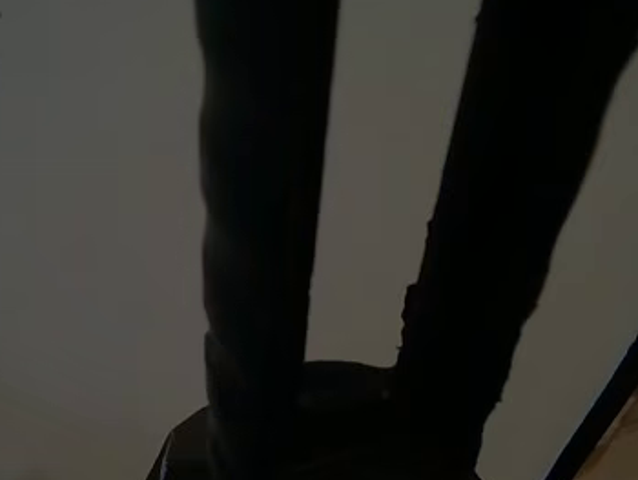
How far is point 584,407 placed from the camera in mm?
475

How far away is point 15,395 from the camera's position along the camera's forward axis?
25.6cm

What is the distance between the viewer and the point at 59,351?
256 mm

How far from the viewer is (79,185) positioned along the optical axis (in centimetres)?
22.7

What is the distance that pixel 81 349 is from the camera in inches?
10.25

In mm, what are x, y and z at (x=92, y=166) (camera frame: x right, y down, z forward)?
(-71, -23, 226)

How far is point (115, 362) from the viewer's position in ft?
0.89

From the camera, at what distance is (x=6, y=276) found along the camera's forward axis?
0.756 feet

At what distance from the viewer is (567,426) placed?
18.88 inches

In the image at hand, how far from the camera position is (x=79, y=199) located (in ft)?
0.75
